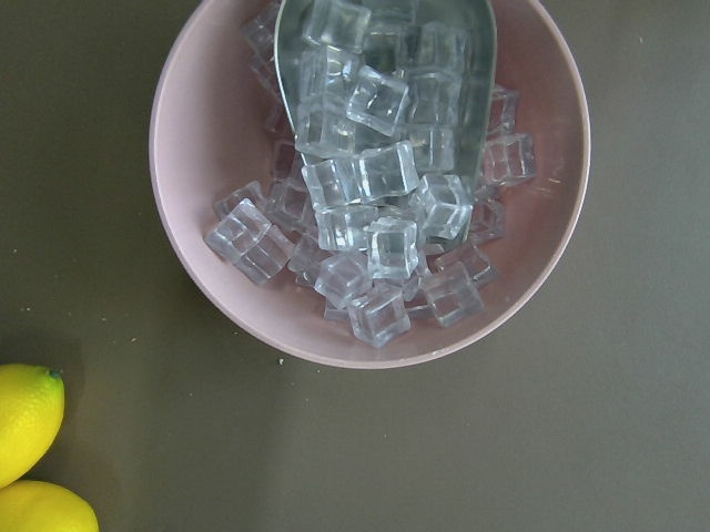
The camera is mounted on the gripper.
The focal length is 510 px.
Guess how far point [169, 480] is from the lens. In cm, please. 34.7
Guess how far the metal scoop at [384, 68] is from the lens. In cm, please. 24.3
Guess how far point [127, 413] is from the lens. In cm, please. 34.5
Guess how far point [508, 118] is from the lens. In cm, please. 27.9
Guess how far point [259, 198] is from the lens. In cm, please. 28.7
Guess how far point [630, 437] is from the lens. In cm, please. 33.6
